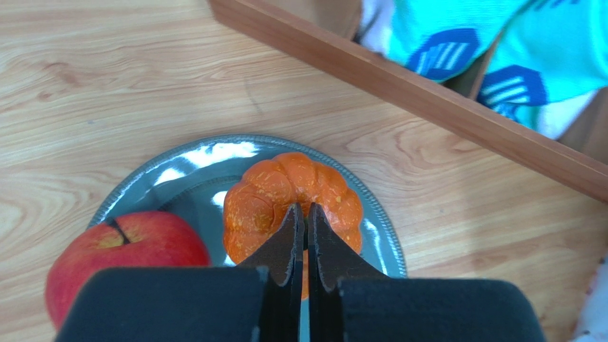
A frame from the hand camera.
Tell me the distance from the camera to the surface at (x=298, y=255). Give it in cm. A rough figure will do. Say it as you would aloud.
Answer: nine centimetres
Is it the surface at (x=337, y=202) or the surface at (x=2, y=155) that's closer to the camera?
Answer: the surface at (x=337, y=202)
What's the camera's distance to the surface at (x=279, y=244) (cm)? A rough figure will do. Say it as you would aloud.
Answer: nine centimetres
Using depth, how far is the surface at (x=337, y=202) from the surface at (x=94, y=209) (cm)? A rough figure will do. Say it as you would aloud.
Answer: seventeen centimetres
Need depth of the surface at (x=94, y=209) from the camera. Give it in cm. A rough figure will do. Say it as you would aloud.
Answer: twenty-one centimetres
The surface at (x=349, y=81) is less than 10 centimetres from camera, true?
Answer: no
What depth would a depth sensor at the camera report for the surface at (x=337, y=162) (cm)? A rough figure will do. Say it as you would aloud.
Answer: twenty-one centimetres
